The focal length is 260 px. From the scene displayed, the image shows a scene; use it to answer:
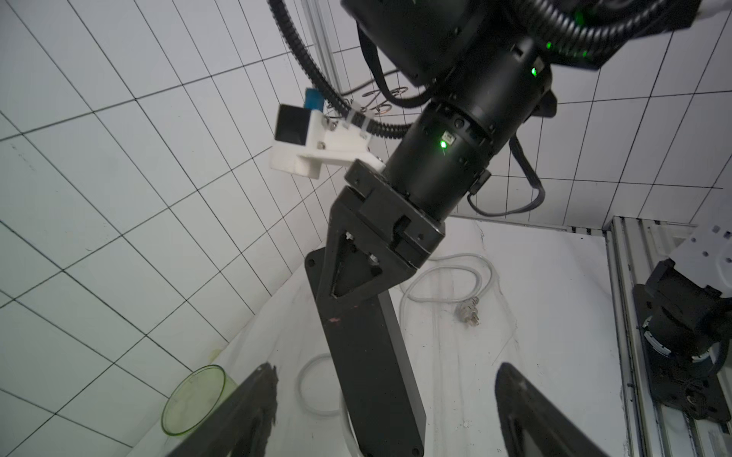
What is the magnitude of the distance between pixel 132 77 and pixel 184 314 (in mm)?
410

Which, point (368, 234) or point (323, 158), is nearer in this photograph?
point (368, 234)

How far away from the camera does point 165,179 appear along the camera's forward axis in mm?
469

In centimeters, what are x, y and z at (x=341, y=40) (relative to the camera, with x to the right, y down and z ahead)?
(-9.8, -46.4, 67.3)

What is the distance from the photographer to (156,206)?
0.463 m

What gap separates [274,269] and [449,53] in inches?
27.00

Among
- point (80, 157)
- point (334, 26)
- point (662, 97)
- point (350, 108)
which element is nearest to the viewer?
point (350, 108)

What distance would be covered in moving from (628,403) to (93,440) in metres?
0.837

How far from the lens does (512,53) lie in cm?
13.2

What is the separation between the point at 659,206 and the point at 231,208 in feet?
3.033

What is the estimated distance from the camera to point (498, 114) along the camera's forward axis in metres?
0.140

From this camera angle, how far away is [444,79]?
0.145m

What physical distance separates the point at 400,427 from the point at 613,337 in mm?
432

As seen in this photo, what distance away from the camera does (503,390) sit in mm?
88

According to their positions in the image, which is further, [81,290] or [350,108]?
[81,290]

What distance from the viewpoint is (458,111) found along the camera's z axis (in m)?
0.143

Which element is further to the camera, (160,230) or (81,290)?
(160,230)

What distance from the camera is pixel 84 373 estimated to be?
0.414 meters

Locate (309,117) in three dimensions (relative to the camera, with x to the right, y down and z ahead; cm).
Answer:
(-4.7, -7.1, 17.5)

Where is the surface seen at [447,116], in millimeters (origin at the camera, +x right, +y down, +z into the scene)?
(39, -60, 145)

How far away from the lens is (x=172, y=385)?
522 millimetres

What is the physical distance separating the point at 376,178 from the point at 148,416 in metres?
0.671

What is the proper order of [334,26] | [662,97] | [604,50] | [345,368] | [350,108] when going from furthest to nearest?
[334,26]
[662,97]
[345,368]
[350,108]
[604,50]
